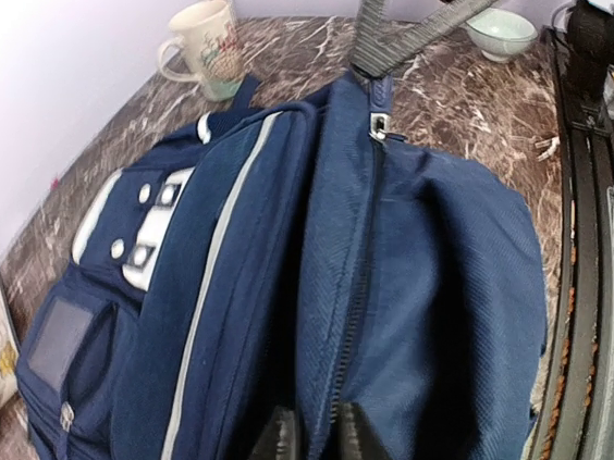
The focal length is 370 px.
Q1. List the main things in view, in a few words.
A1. backpack, mug, bowl, marbled surface, gripper

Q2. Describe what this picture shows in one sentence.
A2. A navy blue backpack with its zip open lies on a brown marbled surface, with a mug and a small bowl behind it.

Q3. Find the depth of the spot at pixel (56, 296). In cm, please. Roughly is fine.
A3. Roughly 31 centimeters.

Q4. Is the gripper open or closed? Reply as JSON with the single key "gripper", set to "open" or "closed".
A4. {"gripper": "open"}

